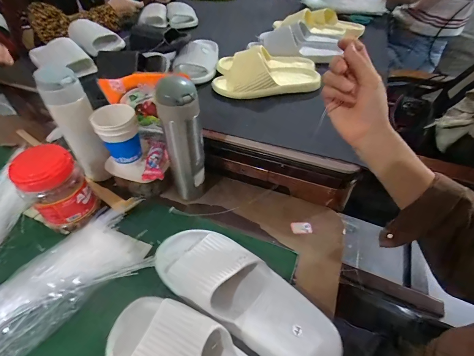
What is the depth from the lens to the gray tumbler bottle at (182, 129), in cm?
46.1
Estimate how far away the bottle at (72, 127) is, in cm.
48.6
